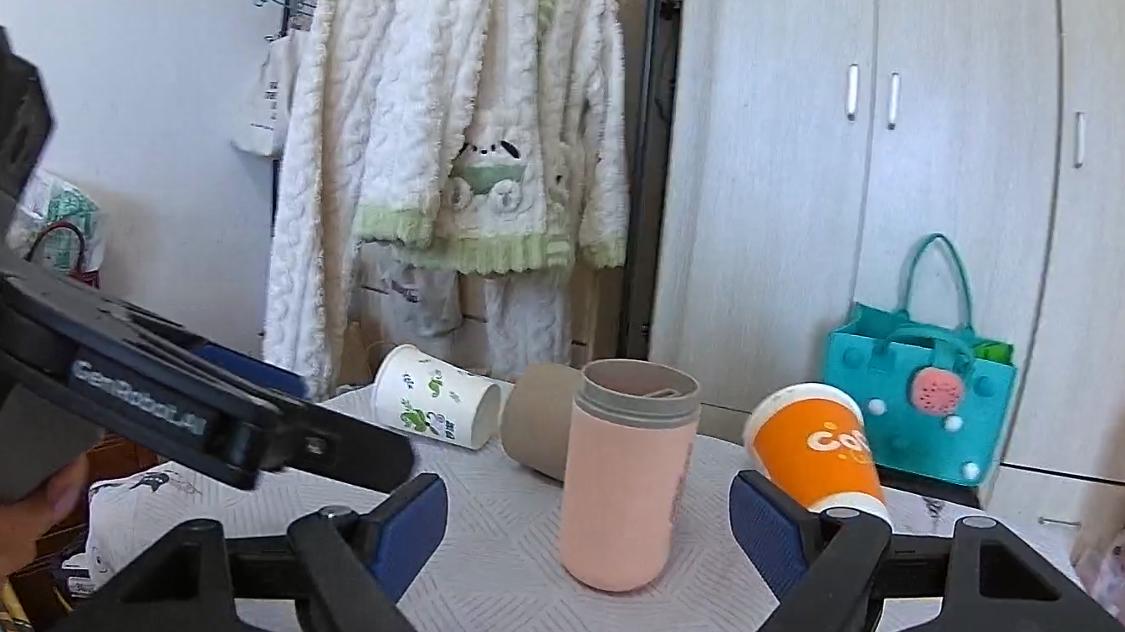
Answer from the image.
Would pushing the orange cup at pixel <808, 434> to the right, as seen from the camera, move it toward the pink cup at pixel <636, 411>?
no
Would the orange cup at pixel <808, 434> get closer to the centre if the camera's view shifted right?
yes
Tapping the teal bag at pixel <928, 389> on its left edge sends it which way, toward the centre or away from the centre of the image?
away from the centre
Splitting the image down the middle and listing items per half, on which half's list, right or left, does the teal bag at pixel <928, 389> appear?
right
